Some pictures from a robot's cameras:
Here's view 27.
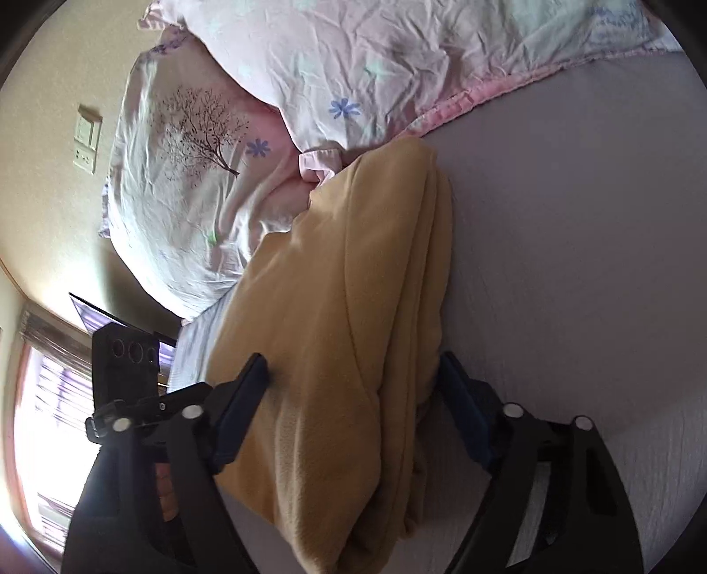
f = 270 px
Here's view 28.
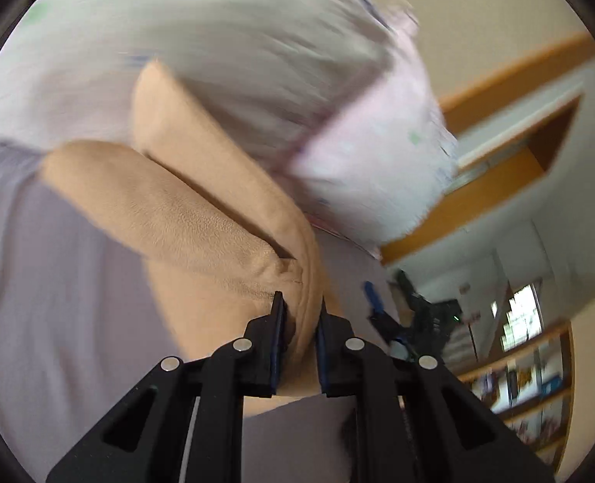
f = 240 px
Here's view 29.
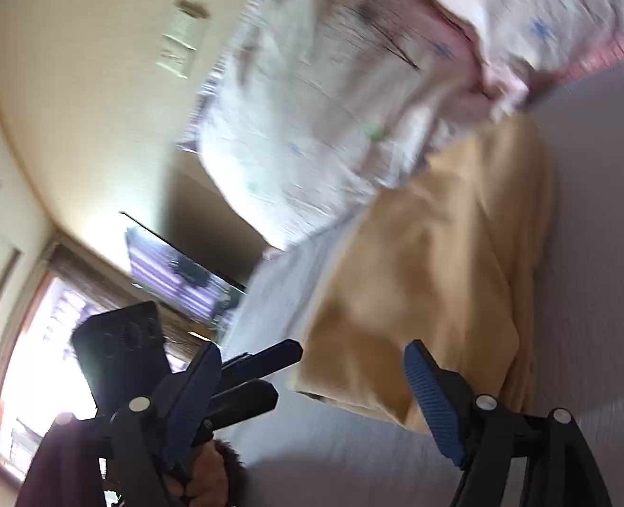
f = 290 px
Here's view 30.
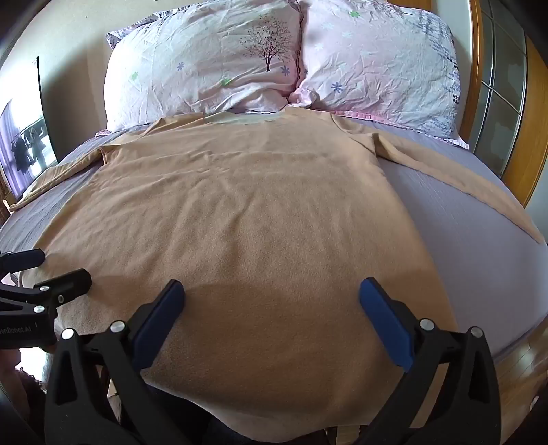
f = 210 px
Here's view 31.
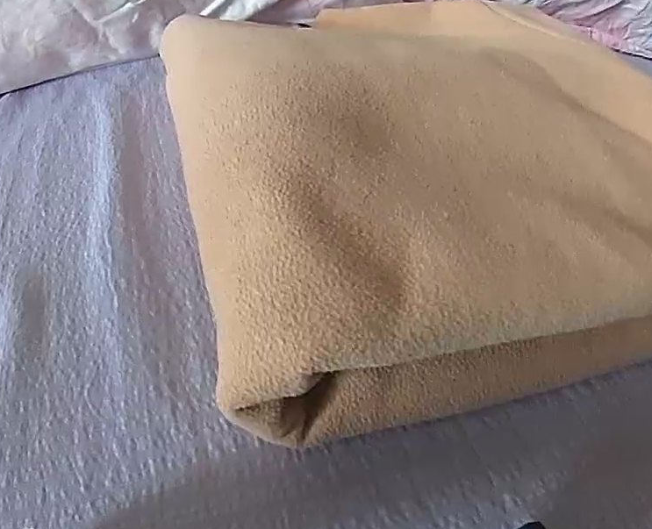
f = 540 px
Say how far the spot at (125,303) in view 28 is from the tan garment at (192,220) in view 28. 122 millimetres
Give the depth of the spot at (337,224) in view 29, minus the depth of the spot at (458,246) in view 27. 318 millimetres
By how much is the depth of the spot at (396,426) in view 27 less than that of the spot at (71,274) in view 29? 2609 millimetres
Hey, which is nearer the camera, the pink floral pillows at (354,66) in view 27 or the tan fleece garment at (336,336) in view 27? The tan fleece garment
